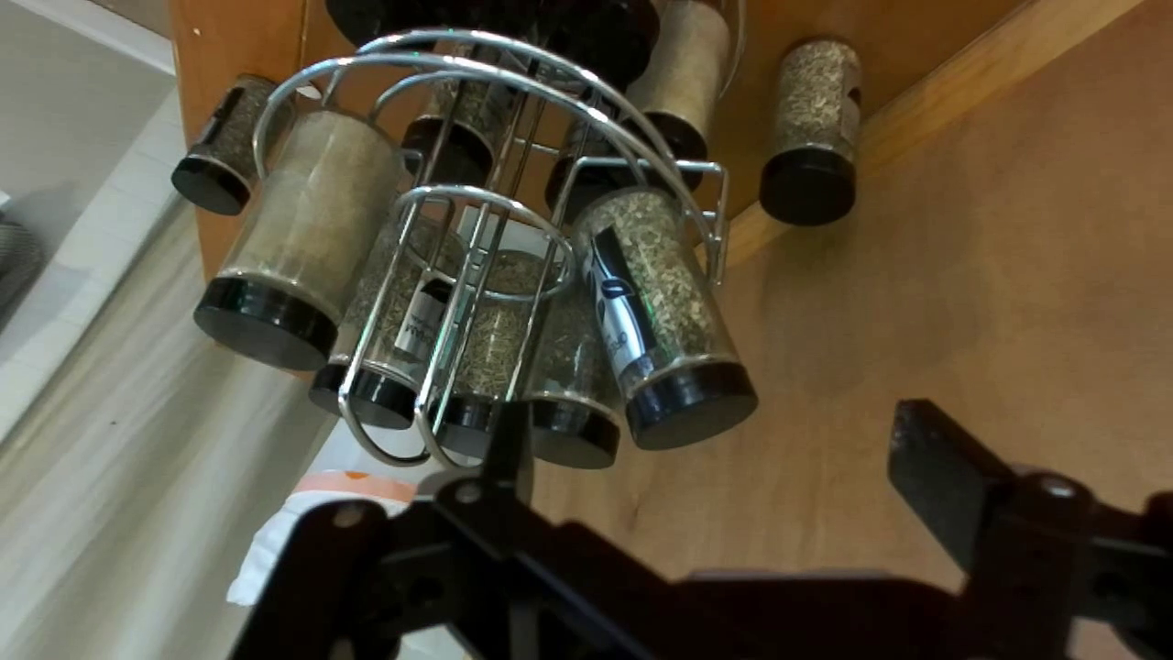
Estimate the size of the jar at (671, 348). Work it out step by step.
Physical span ~ 9.5 cm
Opposite edges: (619, 192), (701, 439)
Span in pixels = sqrt((701 - 619)**2 + (439 - 192)**2) = 260 px
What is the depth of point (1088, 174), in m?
0.24
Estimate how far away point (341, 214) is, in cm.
24.8
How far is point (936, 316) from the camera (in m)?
0.28
